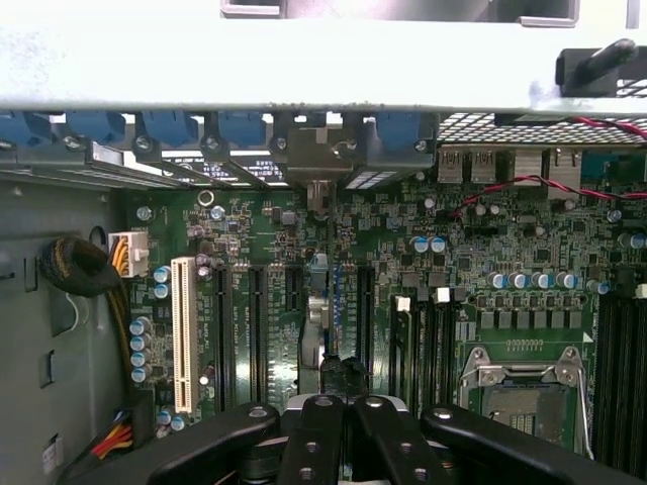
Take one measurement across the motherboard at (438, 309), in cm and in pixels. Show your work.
True size ≈ 27.8 cm
Edge pixels: (131, 293), (609, 318)
Size in the image = √((609 - 131)² + (318 - 293)²) = 479 px
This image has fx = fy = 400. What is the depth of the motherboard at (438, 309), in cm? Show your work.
Distance = focal length × true size / size in the image = 400 × 27.8 / 479 = 23.2 cm
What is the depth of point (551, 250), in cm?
23.0
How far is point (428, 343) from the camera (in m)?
0.232
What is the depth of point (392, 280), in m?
0.230
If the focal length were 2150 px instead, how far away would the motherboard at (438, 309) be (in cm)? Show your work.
Distance = focal length × true size / size in the image = 2150 × 27.8 / 479 = 124.8 cm
